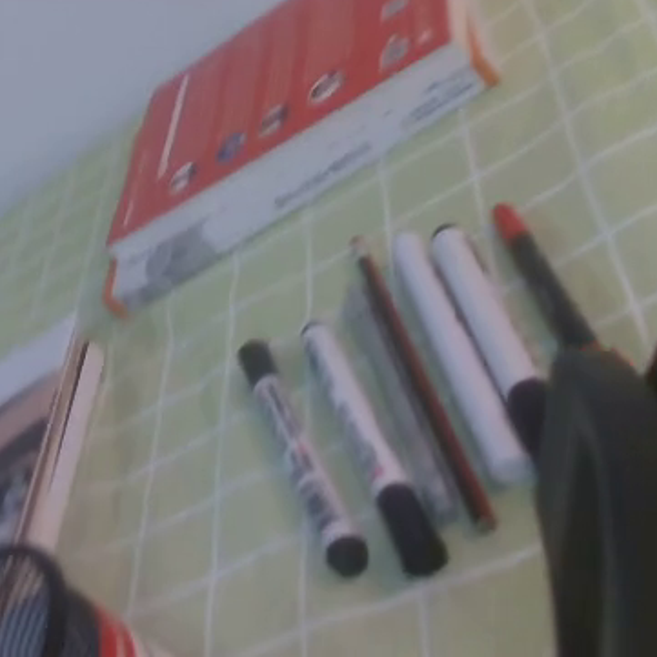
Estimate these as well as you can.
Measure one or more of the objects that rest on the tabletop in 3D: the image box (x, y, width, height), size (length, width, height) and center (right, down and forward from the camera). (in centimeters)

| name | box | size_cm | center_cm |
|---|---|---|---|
| white marker | [300, 320, 148, 255] | [13.1, 1.7, 1.6] | [1.5, 4.0, 43.0] |

